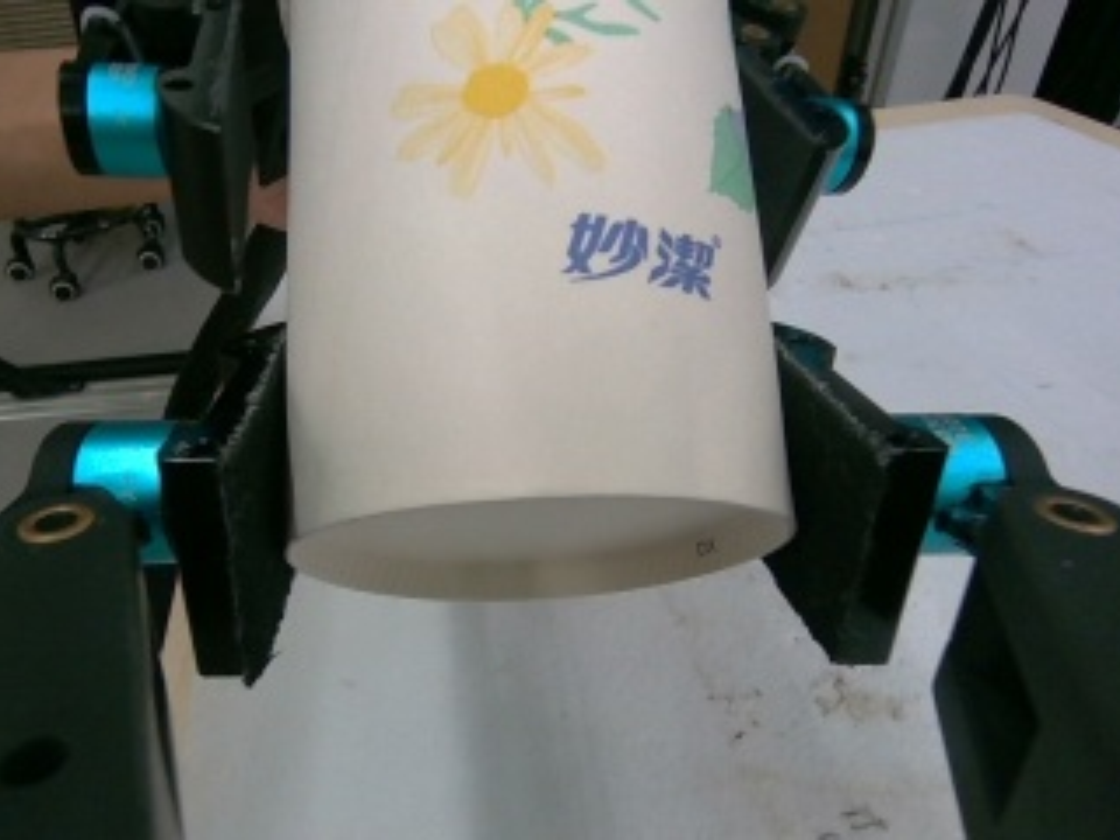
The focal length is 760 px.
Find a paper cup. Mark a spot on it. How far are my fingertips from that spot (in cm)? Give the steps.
Where the fingertips would meet: at (518, 463), depth ~ 11.2 cm
Paper cup: at (537, 425), depth ~ 7.3 cm
Forward = object depth - fingertip depth = 7.3 - 11.2 = -3.9 cm
Right of the fingertips ~ -0.1 cm
Down from the fingertips ~ -0.6 cm
Distance = sqrt(forward**2 + right**2 + down**2) = sqrt((-3.9)**2 + (-0.1)**2 + (-0.6)**2) = 3.9 cm
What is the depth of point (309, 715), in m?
0.21
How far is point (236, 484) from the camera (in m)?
0.08
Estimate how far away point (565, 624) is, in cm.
22.2
